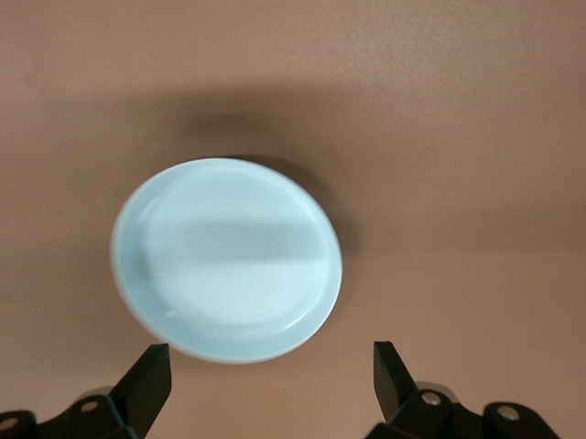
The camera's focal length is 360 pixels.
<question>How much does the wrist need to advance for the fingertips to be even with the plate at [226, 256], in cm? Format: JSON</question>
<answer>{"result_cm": 14}</answer>
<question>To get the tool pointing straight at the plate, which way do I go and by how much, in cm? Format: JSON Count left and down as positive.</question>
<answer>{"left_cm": 5, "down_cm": -1}</answer>
